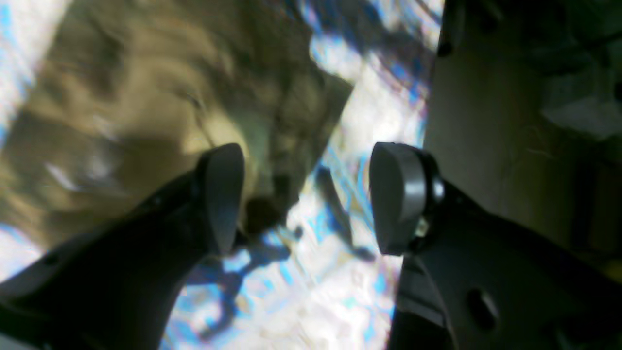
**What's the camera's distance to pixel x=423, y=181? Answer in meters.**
0.075 m

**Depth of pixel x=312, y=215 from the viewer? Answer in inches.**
8.9 in

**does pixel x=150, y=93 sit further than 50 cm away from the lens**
no

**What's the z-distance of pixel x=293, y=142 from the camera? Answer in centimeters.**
22.4 cm

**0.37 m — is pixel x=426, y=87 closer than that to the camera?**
yes

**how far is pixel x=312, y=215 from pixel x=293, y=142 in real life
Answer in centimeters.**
6.4 cm

